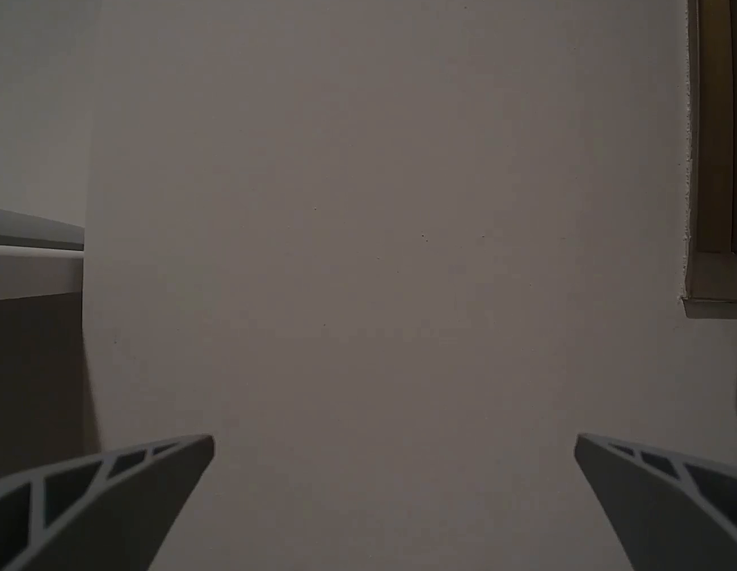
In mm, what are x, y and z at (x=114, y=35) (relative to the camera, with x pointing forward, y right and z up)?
(233, -112, 110)

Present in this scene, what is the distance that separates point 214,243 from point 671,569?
206 millimetres

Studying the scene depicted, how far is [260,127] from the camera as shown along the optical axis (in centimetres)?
24.0

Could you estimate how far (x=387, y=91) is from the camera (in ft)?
0.81

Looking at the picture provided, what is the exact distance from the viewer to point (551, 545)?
0.846 feet

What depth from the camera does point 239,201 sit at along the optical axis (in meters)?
0.24

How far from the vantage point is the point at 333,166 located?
0.800 feet

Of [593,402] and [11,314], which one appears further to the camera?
[593,402]

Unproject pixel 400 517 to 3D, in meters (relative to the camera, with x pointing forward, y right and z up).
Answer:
(0.250, 0.015, -0.108)

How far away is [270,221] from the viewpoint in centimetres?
24.1

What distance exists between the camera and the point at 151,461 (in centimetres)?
9.2

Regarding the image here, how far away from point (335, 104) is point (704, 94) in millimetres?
184

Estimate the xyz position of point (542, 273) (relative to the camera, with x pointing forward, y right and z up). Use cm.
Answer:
(25.5, 8.2, 0.6)

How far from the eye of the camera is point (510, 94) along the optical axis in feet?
0.83

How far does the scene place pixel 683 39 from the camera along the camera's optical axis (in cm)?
26.1

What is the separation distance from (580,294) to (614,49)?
12.2cm

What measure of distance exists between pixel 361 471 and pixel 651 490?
177 mm

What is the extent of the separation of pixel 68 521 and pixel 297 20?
0.23 metres

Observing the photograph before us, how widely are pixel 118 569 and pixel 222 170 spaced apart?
185 mm
